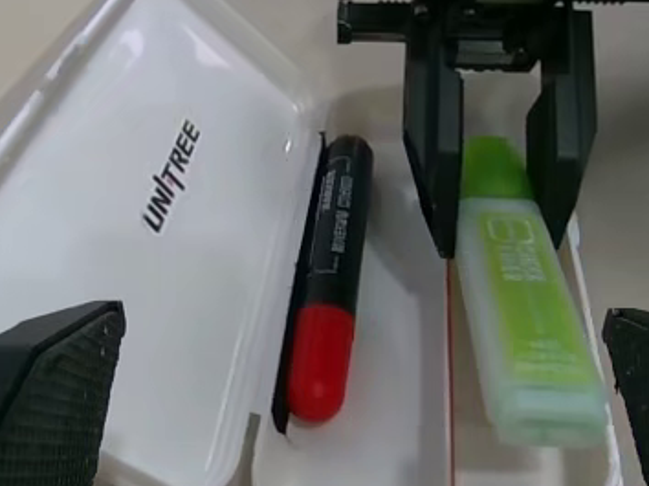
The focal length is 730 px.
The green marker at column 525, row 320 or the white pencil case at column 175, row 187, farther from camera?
the white pencil case

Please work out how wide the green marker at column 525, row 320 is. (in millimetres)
~26mm

